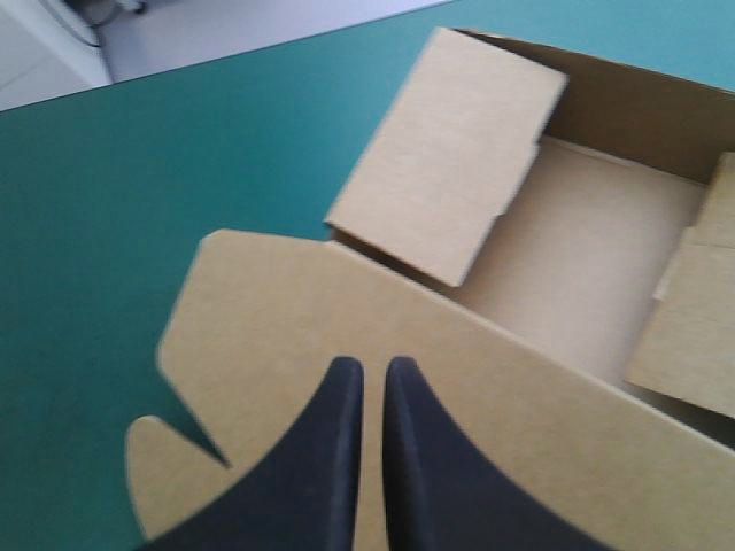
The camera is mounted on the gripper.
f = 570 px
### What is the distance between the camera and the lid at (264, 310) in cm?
40.5 cm

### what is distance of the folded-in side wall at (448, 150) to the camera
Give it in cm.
40.4 cm

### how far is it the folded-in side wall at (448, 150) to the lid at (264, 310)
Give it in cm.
17.4 cm

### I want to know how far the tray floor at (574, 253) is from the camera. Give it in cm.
44.8 cm

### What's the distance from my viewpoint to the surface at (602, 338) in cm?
41.8 cm

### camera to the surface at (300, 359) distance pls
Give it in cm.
38.5 cm

